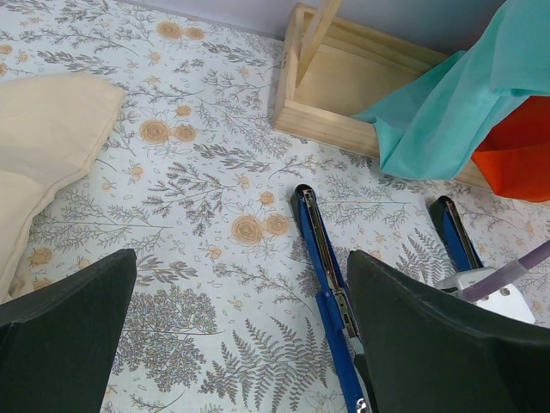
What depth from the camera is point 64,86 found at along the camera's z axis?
44.8 cm

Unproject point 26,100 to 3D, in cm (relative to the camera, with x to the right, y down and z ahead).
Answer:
(-30.2, -12.9, 42.4)

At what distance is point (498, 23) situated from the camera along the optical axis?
0.341m

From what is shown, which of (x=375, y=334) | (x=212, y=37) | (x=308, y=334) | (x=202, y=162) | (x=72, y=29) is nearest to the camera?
(x=375, y=334)

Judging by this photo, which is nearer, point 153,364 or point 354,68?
point 153,364

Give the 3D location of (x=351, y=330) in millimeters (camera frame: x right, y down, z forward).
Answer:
(83, 137, 413)

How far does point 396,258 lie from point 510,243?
0.212 m

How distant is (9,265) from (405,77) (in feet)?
2.216

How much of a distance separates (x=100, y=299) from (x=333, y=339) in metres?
0.351

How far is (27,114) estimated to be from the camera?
0.416 meters

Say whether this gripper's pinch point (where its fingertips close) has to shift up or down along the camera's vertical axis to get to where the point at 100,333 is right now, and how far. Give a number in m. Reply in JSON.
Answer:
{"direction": "down", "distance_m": 0.019}

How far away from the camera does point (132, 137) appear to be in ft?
1.543

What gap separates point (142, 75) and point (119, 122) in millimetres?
92

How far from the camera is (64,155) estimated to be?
407 mm

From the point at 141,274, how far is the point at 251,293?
126 millimetres

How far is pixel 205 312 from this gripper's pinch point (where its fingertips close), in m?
0.277

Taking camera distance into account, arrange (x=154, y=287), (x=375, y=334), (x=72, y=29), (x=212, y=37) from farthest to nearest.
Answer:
(x=212, y=37) > (x=72, y=29) > (x=154, y=287) > (x=375, y=334)

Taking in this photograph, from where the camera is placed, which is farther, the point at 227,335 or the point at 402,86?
the point at 402,86

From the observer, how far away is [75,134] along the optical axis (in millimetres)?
428

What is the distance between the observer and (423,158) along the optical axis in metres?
0.493

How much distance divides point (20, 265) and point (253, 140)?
325mm

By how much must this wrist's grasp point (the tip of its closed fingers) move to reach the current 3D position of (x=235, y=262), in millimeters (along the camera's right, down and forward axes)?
(-34, 47, 289)

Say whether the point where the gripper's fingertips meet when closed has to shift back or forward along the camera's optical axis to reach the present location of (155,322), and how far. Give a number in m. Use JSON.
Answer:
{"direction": "forward", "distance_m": 0.232}

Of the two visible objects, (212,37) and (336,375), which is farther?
(212,37)

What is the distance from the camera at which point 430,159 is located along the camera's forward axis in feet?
1.591

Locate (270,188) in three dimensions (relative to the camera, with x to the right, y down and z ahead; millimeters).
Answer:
(-7, -24, 501)

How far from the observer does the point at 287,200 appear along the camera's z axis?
19.72 inches
